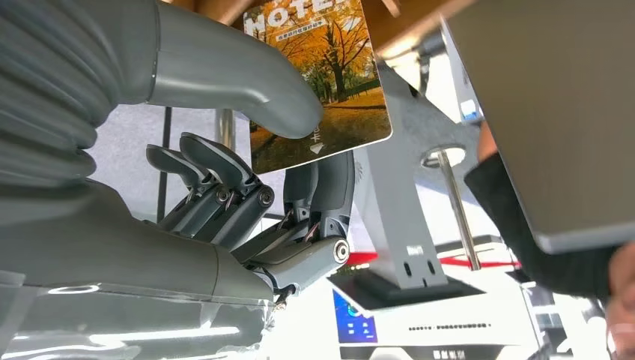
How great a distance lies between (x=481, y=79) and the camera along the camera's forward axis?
208 millimetres

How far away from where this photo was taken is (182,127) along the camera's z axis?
1887 mm

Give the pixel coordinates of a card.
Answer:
[322, 83]
